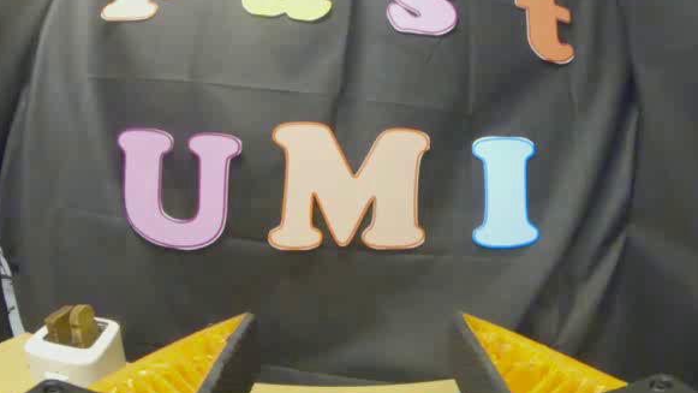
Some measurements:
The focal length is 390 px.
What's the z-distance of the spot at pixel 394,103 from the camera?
Roughly 89.3 centimetres
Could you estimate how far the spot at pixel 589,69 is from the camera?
Roughly 94.9 centimetres
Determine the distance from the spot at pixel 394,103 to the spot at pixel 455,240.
Roughly 39.3 centimetres
